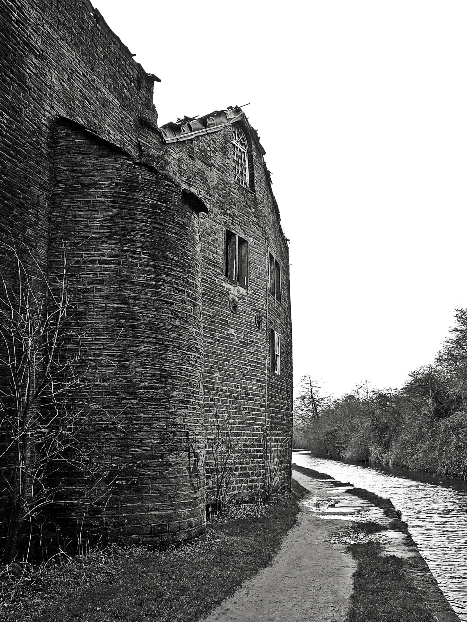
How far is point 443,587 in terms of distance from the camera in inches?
354

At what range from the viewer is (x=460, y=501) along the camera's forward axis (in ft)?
59.2

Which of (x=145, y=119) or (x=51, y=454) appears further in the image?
(x=145, y=119)

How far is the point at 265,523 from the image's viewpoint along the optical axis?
11867mm

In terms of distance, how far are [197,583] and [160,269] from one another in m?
5.04

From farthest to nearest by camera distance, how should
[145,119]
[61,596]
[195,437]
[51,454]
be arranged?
[145,119] > [195,437] > [51,454] > [61,596]

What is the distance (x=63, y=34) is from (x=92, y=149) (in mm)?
2593

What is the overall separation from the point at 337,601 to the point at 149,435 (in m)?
3.66

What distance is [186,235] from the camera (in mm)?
9836

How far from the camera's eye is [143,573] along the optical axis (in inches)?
273

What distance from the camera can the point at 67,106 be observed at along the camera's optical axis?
962 centimetres

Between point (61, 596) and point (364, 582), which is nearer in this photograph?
point (61, 596)

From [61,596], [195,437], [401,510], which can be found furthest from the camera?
[401,510]

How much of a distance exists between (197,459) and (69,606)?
370cm

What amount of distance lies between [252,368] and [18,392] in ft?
27.2

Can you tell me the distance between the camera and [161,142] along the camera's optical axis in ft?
41.5

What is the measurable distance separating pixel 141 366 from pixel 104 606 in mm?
3645

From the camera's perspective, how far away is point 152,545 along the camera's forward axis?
7926 mm

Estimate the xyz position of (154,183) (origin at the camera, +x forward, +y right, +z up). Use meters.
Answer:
(9.43, -1.45, 2.34)

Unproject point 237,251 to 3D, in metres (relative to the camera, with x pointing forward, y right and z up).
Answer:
(14.52, 0.11, 1.67)

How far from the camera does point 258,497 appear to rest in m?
13.6

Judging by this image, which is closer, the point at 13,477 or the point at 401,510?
the point at 13,477

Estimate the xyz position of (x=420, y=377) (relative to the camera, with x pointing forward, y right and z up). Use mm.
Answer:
(32375, 11770, -4165)
